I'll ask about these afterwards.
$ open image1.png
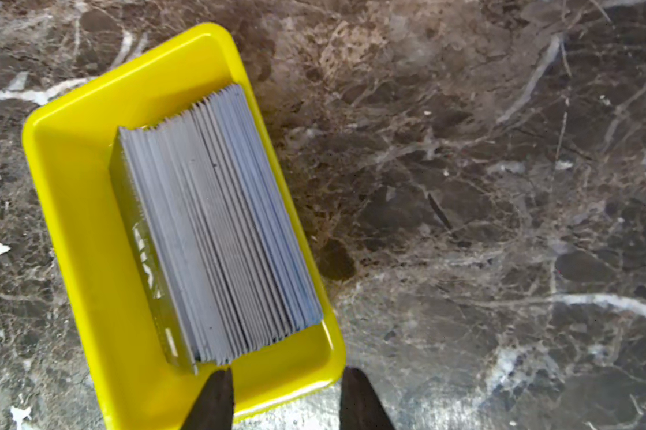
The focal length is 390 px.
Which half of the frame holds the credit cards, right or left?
left
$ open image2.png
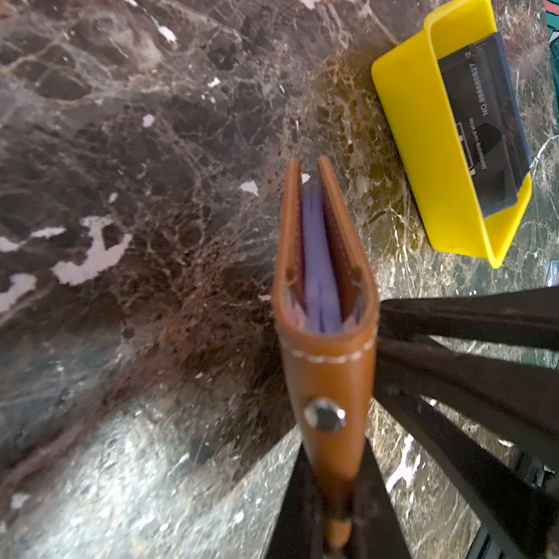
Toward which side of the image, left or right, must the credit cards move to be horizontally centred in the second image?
left
